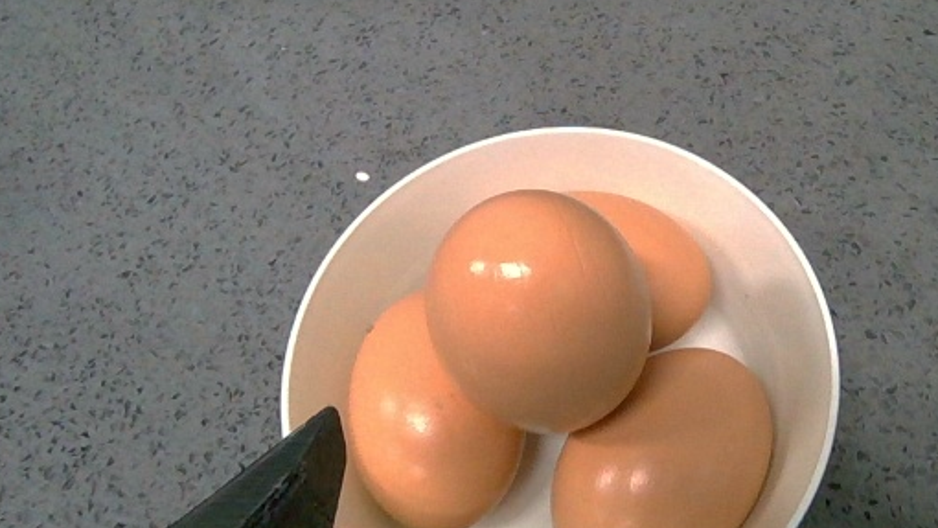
If this image were displayed mirrored, would the egg at (x=655, y=484) show up on the right or left half?
(1) left (2) right
1
If the photo were flipped horizontally, which side would the egg at (x=655, y=484) be on, right or left?
(1) right (2) left
2
